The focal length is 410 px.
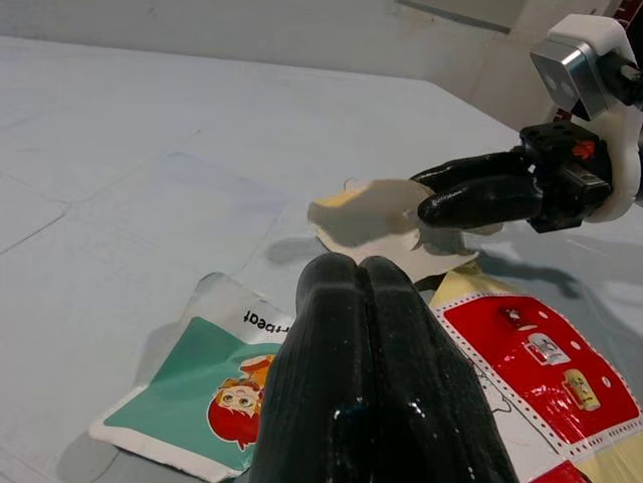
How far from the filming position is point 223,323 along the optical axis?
173 millimetres

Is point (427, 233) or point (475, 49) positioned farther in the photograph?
point (475, 49)

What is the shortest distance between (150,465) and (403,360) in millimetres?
117

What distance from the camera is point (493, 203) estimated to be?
22.7cm

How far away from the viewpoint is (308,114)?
48.3cm

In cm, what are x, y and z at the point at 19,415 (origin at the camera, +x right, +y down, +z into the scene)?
(-10.7, 6.0, 13.8)

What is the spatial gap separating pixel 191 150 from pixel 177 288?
0.545 ft

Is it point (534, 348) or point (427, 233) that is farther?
point (427, 233)

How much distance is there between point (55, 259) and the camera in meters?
0.201

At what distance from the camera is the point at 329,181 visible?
0.345m

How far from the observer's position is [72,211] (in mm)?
235

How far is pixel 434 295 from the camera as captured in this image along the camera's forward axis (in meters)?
0.234

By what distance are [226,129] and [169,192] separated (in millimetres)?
133

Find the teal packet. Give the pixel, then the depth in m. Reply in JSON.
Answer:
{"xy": [192, 397], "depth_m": 0.145}

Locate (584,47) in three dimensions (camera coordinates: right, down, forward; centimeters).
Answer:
(12.3, -9.3, 19.3)

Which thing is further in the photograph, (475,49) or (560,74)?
(475,49)

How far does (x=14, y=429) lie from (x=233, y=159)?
9.51 inches

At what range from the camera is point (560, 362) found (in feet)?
0.638
